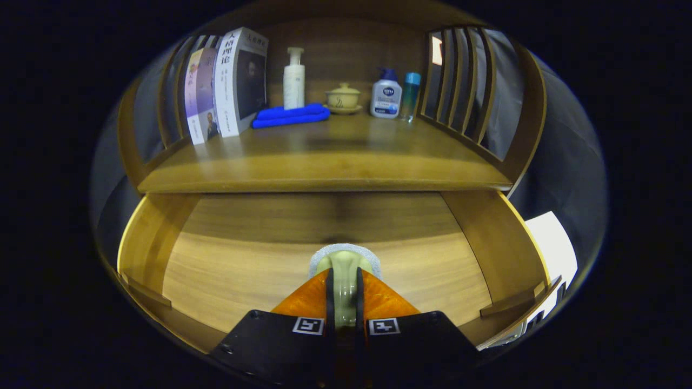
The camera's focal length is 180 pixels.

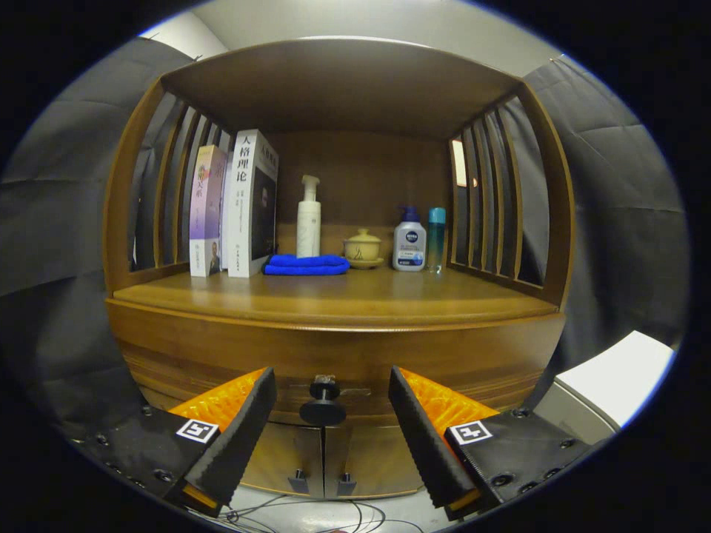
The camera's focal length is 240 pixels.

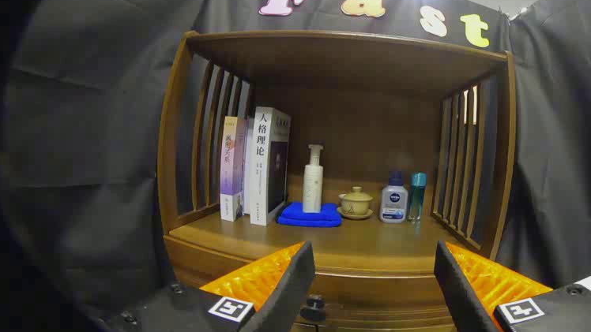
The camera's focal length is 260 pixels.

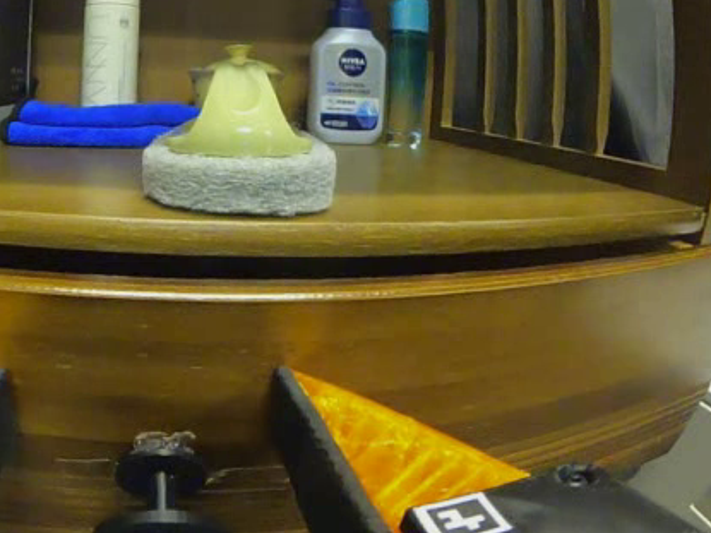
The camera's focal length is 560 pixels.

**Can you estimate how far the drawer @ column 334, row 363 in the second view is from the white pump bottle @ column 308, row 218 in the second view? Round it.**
roughly 12 inches

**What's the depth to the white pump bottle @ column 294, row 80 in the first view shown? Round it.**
Depth: 9 inches.

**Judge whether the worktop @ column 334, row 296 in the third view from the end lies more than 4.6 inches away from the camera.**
Yes

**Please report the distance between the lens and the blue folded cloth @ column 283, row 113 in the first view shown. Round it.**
Around 10 inches.

